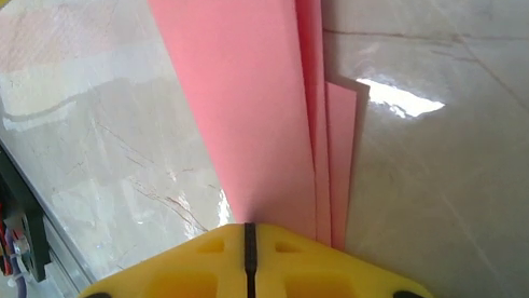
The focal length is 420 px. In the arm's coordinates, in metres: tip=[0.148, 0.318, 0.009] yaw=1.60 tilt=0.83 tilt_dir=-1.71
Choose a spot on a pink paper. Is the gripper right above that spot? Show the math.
Pink paper: at (342, 100)
Spot straight below the gripper: (262, 239)
Offset right in the image ≈ 0.020 m
Offset up in the image ≈ 0.038 m
Image right, in the arm's axes = (cos(yaw), sin(yaw)) = (cos(1.60), sin(1.60)) = (-0.029, 1.000)
Image up, in the arm's axes = (-sin(yaw), cos(yaw)) = (-1.000, -0.029)
Move = offset right * image right + offset up * image up = 0.020 * (-0.029, 1.000) + 0.038 * (-1.000, -0.029) = (-0.039, 0.019) m
Goal = tip + move = (0.148, 0.318) + (-0.039, 0.019) = (0.109, 0.337) m
Length of the move = sqrt((-0.039)^2 + 0.019^2) = 0.043 m
Lined up (within 0.02 m)? 0.043 >= 0.02, so no
